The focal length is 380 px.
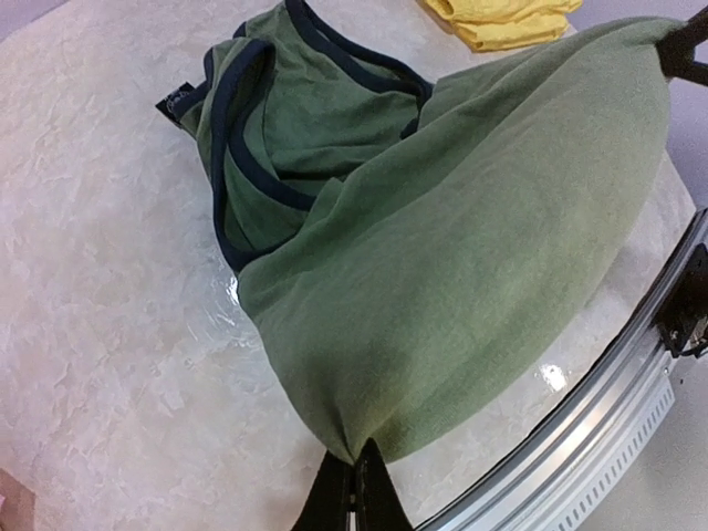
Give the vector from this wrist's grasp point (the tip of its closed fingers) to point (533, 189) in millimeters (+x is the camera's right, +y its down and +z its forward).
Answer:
(58, -75, 16)

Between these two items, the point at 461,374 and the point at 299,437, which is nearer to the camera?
the point at 461,374

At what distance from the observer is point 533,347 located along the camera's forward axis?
0.110 m

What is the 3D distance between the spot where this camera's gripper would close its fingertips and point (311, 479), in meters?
0.204

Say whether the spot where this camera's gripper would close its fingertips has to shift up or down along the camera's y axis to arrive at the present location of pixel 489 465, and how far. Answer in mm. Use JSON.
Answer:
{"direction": "down", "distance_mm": 127}

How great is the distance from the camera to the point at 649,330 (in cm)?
34.9

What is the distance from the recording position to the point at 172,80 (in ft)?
1.016

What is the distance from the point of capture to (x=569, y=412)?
307 millimetres

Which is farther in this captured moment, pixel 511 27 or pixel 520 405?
pixel 511 27

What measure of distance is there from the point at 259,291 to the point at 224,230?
0.087m

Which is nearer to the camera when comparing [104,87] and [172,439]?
[172,439]

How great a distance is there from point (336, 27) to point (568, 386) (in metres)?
0.443

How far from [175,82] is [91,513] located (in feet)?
1.307

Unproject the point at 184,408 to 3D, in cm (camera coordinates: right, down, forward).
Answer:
(-12.7, 11.3, 25.2)

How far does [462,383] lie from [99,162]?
339mm

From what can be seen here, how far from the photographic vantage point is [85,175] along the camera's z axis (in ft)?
0.902

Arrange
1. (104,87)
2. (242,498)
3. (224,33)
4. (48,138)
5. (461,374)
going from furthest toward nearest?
(224,33) > (104,87) > (48,138) > (242,498) > (461,374)

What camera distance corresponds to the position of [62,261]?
10.08 inches

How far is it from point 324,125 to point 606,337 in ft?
1.174

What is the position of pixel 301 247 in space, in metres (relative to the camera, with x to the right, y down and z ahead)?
(-0.027, -0.007, 0.202)

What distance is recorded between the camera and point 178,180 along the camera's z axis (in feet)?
0.952

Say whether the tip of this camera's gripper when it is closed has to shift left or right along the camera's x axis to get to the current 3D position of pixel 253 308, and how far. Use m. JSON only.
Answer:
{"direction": "left", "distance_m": 0.056}

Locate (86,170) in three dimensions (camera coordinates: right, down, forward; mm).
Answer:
(-239, -80, 276)

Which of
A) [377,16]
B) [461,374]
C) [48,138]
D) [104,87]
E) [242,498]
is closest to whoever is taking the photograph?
[461,374]

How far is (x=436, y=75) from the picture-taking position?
36.4 cm

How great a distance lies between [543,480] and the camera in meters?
0.286

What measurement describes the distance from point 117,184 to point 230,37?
191 millimetres
